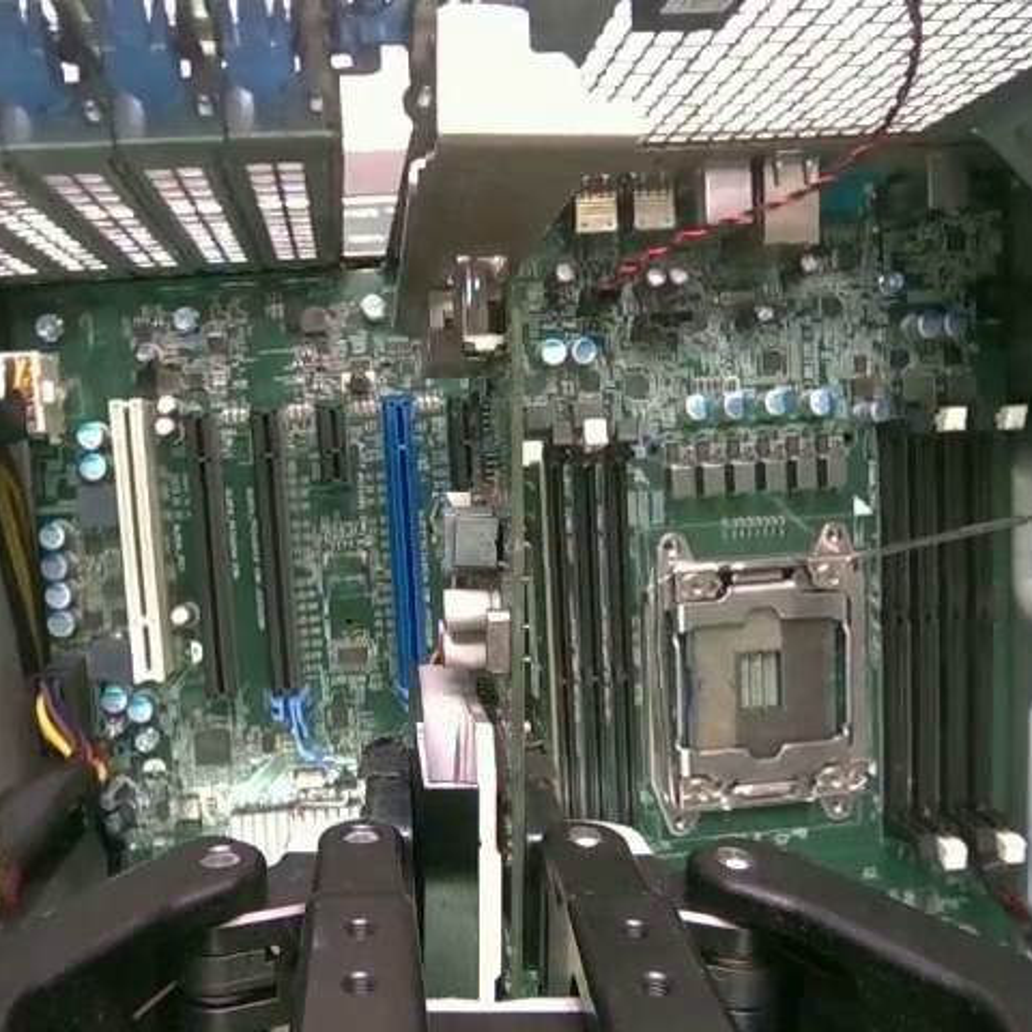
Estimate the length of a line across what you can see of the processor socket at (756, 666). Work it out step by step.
Physical span ≈ 8.3 cm
Edge pixels: (751, 559), (763, 804)
Span in pixels = √((763 − 751)² + (804 − 559)²) = 245 px
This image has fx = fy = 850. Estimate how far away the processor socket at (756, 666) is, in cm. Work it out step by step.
Distance from the camera = focal length × physical span ÷ span in pixels = 850 × 8.3 ÷ 245 = 28.8 cm
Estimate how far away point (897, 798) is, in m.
0.286
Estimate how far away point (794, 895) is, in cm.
9.4
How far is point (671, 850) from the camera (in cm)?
28.5
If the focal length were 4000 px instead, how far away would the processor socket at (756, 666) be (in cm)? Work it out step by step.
Distance from the camera = focal length × physical span ÷ span in pixels = 4000 × 8.3 ÷ 245 = 135.5 cm
